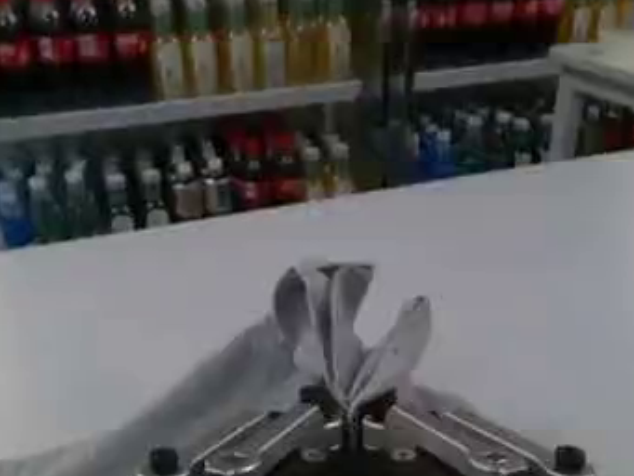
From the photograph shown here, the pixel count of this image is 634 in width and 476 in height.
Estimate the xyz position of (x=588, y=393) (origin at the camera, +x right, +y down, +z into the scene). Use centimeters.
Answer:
(15.5, 8.9, 34.9)

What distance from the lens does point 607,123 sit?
159.6 cm

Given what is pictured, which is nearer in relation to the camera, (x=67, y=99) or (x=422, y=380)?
(x=422, y=380)

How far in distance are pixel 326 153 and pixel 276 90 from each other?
21.8 centimetres

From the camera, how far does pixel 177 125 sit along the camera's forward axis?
1488 millimetres

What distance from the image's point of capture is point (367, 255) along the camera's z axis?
19.70 inches

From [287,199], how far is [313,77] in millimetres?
275

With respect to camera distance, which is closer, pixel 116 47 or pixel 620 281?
pixel 620 281

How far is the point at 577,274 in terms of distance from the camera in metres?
0.467

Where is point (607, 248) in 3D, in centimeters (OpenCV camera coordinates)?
(23.8, 0.9, 50.5)

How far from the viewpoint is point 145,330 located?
414 millimetres

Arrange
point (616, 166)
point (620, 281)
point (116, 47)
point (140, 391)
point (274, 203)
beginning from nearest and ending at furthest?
point (140, 391) → point (620, 281) → point (616, 166) → point (116, 47) → point (274, 203)

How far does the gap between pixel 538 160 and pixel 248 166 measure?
0.750 metres

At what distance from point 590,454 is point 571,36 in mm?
1404

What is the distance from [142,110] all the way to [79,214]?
259 millimetres

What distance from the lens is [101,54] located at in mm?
1171

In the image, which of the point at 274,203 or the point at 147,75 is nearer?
the point at 147,75

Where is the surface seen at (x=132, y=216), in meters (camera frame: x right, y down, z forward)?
(-0.403, -0.046, 1.338)

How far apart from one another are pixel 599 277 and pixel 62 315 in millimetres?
397

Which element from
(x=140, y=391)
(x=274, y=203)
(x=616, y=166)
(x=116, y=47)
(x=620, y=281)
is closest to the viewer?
(x=140, y=391)

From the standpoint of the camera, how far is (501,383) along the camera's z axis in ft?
1.179

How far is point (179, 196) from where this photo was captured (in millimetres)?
1313

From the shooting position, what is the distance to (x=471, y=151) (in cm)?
149.7
